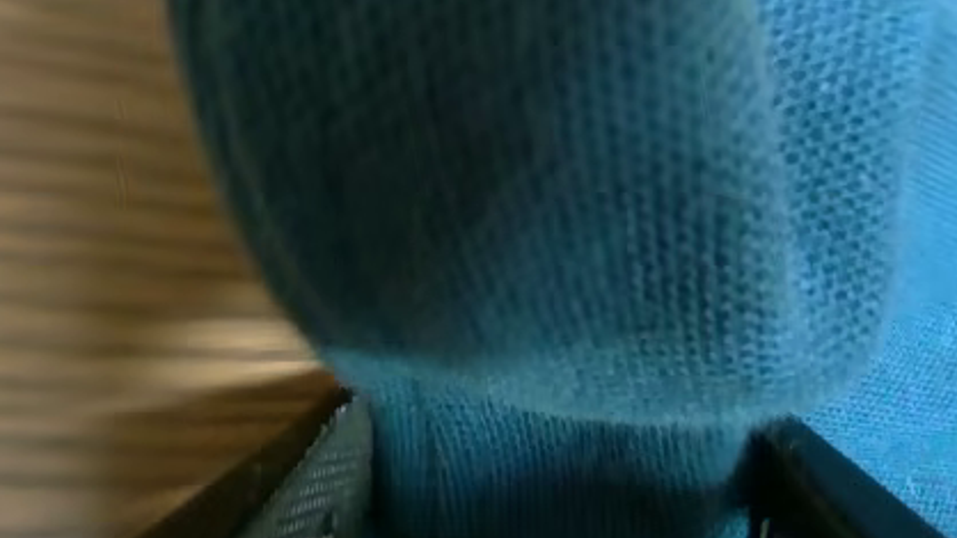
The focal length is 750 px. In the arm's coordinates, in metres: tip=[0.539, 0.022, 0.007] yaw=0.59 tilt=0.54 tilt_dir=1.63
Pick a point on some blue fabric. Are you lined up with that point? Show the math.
Blue fabric: at (683, 168)
Where the gripper would land: (549, 429)
Gap right in the picture: about 0.009 m
Gap up in the picture: about 0.034 m
Picture right, in the arm's axes = (cos(yaw), sin(yaw)) = (cos(0.59), sin(0.59)) = (0.831, 0.556)
Picture up, in the arm's axes = (-sin(yaw), cos(yaw)) = (-0.556, 0.831)
Move = gap right * picture right + gap up * picture up = 0.009 * (0.831, 0.556) + 0.034 * (-0.556, 0.831) = (-0.011, 0.033) m
New position = tip + move = (0.539, 0.022) + (-0.011, 0.033) = (0.528, 0.055) m
Length of the move = sqrt((-0.011)^2 + 0.033^2) = 0.035 m
Lined up (within 0.02 m)? 0.035 >= 0.02, so no
